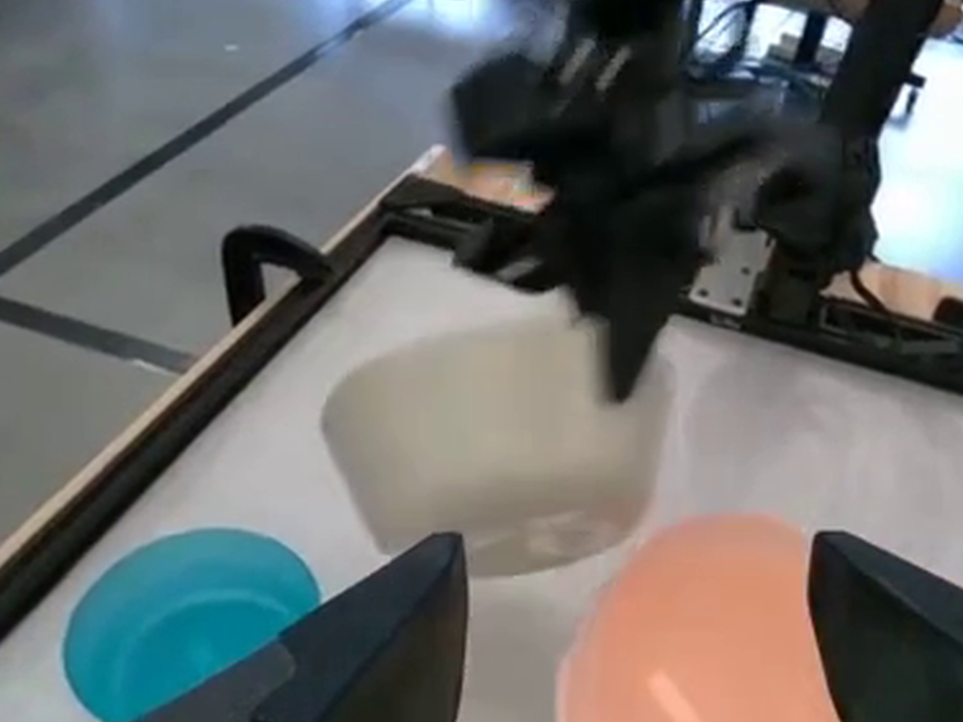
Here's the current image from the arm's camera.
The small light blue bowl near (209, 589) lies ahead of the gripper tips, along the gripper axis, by 29.0 cm.
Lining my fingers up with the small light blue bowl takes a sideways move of 20.0 cm to the left.
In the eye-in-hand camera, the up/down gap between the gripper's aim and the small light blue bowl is 17.6 cm down.
